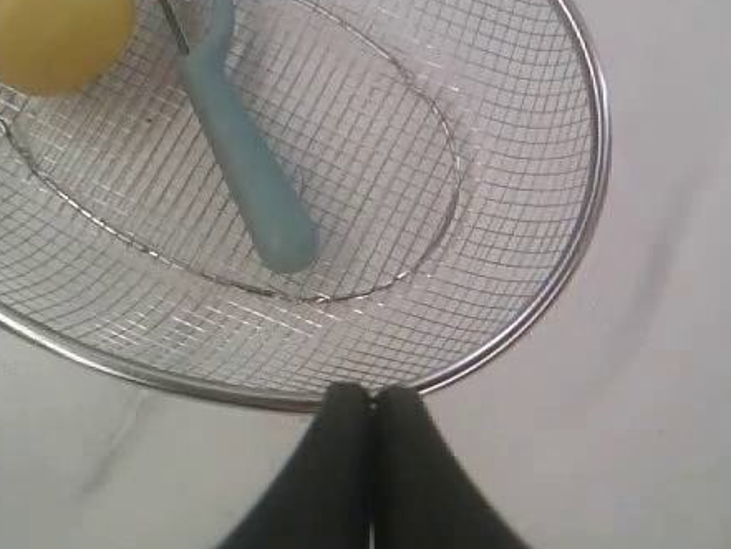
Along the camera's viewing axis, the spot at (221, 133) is thirty-two centimetres out.
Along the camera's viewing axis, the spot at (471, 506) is nine centimetres out.
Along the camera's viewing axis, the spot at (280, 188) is thirty-two centimetres out.
